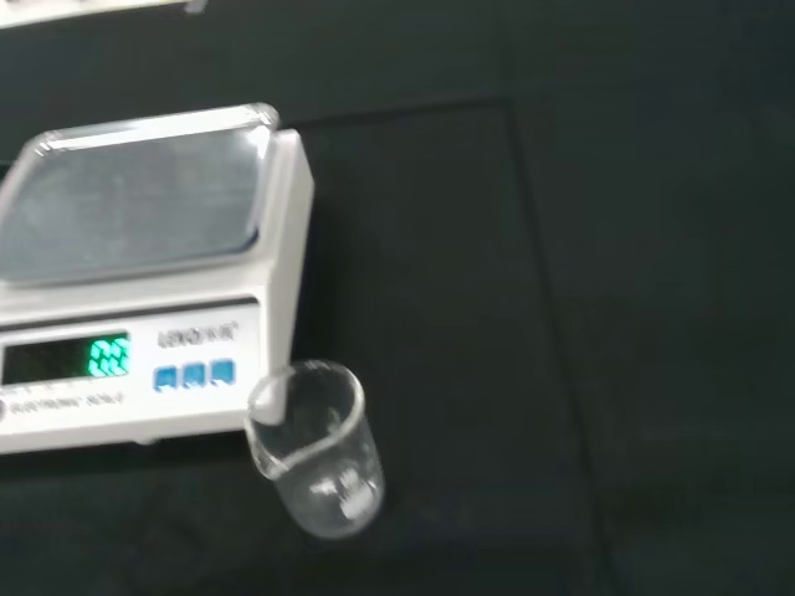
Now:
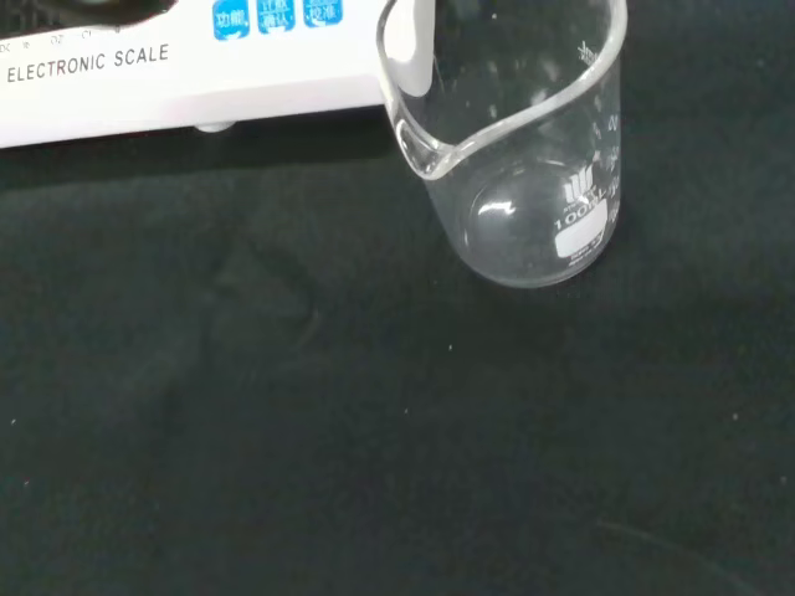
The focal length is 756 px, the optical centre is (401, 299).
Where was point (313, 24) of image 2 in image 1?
[216, 383]
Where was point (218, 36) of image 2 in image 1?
[156, 389]
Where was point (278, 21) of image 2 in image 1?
[195, 382]
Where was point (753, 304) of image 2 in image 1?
[451, 544]
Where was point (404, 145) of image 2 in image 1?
[258, 462]
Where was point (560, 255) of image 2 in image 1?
[348, 518]
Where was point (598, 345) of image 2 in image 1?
[370, 571]
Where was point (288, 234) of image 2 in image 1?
[190, 509]
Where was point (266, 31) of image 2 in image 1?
[188, 387]
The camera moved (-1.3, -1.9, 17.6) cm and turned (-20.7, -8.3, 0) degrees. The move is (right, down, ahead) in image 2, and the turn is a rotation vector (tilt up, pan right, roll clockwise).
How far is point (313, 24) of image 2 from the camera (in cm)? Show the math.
Match in image 1: (216, 383)
Lens distortion: small
Without the rotation = (216, 383) rotated by (20.7, 8.3, 0) degrees = (327, 106)
Shift in y = 106 - 24 = 82 px
Pixels from centre = 106 - 299 = -193 px
Depth = (focal length * move down - pixels from centre * move ahead) / shift = (756 * (-1.9) - (-193) * 17.6) / 82 = (-1436.4 - (-3396.8)) / 82 = 1960.4 / 82 = 23.9 cm
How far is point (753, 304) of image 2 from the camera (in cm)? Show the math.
Match in image 1: (451, 544)
Lens distortion: small
Without the rotation = (451, 544) rotated by (20.7, 8.3, 0) degrees = (559, 264)
Shift in x = 559 - 753 = -194 px
Pixels from centre = 559 - 401 = 158 px
Depth = (focal length * move right - pixels from centre * move ahead) / shift = (756 * (-1.3) - 158 * 17.6) / (-194) = (-982.8 - 2780.8) / (-194) = -3763.6 / (-194) = 19.4 cm
